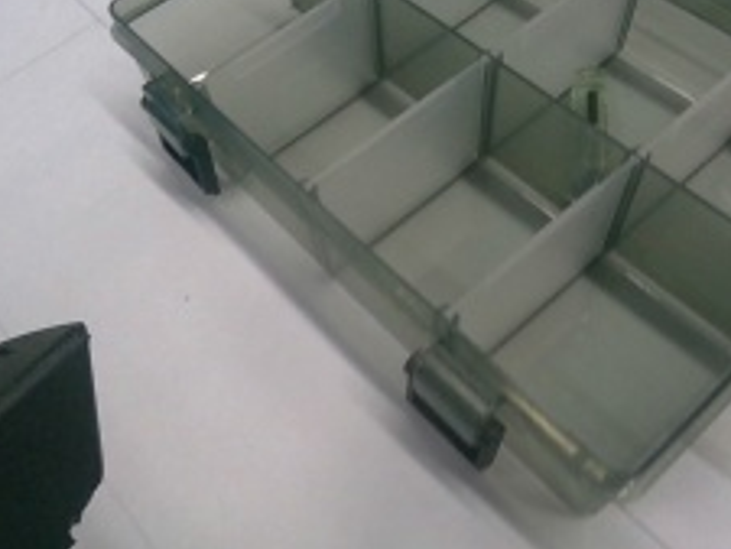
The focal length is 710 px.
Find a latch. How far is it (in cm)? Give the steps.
Pixel: (449, 401)
Endpoints: (410, 358), (498, 446)
Size in the image = √((498 - 410)² + (446 - 358)²) = 124 px
True size ≈ 2.7 cm
Depth = focal length × true size / size in the image = 710 × 2.7 / 124 = 15.5 cm
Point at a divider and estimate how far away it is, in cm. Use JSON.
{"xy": [521, 287], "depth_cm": 16.9}
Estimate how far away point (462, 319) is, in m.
0.156
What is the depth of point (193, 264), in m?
0.214
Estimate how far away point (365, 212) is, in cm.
19.3
